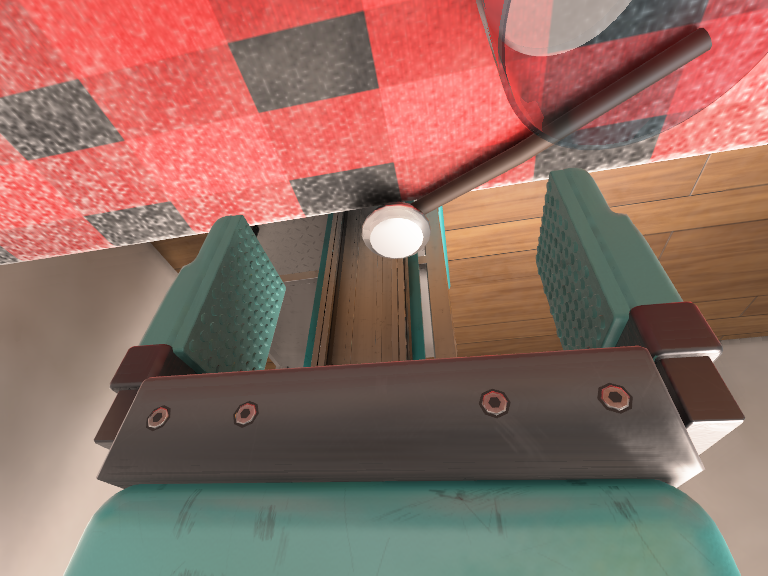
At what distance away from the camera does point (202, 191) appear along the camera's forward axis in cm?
27.2

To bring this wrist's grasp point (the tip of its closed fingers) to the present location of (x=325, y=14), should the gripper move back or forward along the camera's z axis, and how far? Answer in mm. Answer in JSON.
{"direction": "forward", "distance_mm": 61}

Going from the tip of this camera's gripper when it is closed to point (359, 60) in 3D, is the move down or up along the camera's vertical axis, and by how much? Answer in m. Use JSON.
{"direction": "up", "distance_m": 0.107}

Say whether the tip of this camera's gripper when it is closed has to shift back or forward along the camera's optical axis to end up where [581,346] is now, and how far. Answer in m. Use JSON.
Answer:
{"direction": "back", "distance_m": 0.037}

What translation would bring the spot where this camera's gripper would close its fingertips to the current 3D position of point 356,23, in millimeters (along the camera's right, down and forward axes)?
(-18, -118, 64)

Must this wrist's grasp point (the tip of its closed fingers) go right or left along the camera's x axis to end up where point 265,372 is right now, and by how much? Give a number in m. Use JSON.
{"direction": "left", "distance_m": 0.027}

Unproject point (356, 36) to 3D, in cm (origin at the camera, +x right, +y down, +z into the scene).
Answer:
(-1.4, -13.2, 19.9)

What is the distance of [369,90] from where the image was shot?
0.718 ft

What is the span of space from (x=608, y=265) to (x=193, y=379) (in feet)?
0.29

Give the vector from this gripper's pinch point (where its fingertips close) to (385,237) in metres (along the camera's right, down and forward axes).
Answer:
(-0.003, -0.019, 0.140)

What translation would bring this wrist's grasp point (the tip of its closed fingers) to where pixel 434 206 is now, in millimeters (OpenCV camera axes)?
(31, -40, 136)

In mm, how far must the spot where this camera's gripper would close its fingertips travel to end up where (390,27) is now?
134

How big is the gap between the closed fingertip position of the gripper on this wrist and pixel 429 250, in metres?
0.69

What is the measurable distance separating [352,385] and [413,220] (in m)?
0.20

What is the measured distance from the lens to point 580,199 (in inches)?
3.81

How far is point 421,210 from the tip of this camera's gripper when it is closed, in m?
0.15

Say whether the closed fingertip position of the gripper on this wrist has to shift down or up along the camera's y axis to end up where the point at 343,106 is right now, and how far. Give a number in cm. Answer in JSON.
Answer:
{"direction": "up", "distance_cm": 9.1}

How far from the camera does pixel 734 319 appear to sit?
159.3 centimetres

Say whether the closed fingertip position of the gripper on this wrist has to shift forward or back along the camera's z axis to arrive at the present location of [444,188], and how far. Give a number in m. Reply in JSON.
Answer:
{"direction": "forward", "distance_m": 0.129}

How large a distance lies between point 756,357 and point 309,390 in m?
2.27
